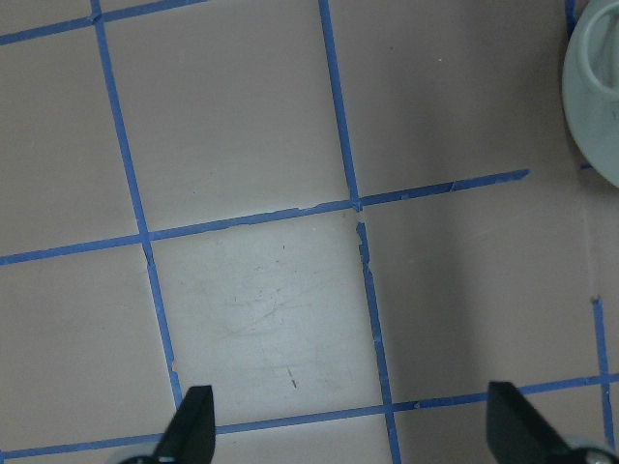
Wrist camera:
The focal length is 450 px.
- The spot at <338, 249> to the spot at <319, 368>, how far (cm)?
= 14.0
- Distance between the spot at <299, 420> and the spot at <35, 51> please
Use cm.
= 50.0
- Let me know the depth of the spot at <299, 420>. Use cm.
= 52.7
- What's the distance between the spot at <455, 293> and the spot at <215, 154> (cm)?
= 30.2
